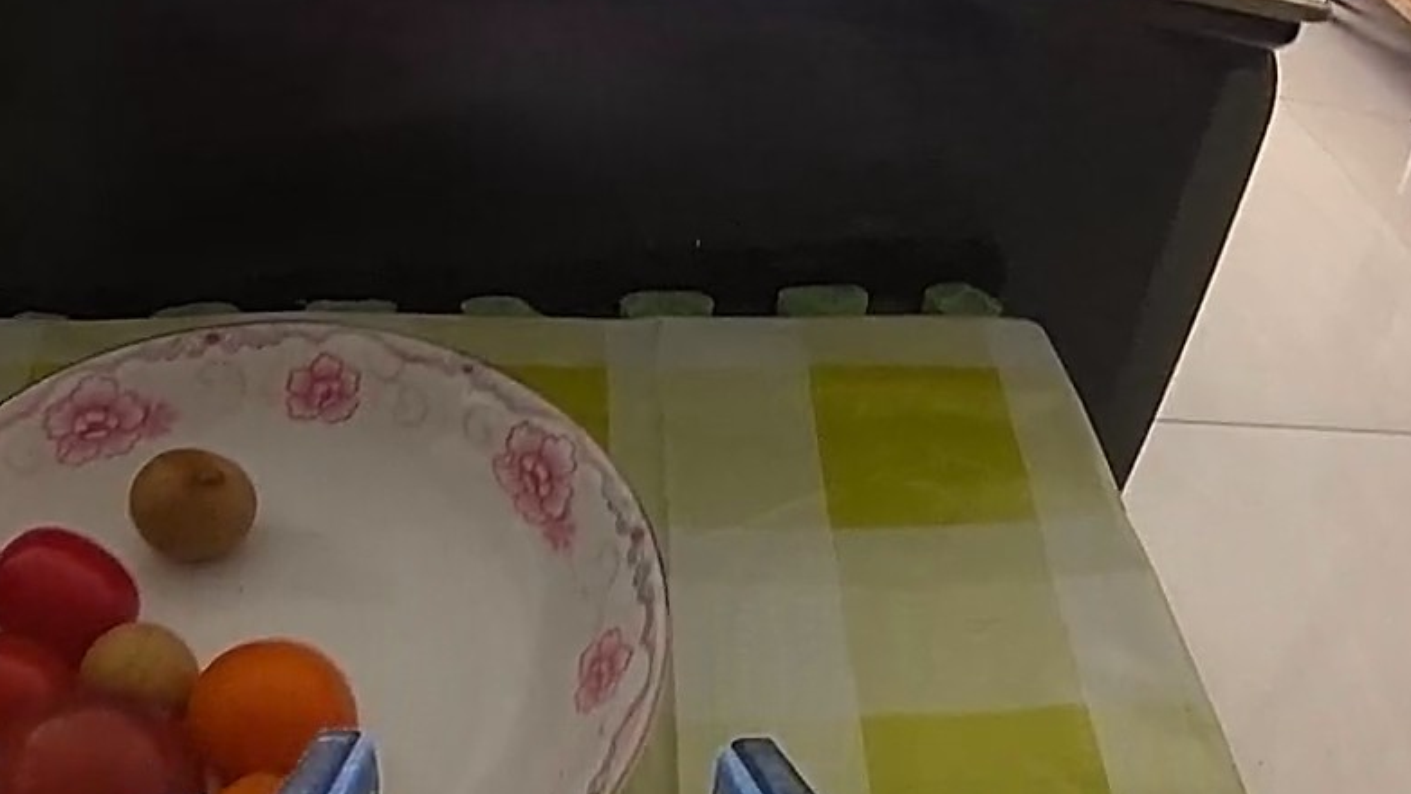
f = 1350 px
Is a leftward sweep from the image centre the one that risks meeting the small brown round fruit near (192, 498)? yes
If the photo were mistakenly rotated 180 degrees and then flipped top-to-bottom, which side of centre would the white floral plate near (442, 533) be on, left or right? right
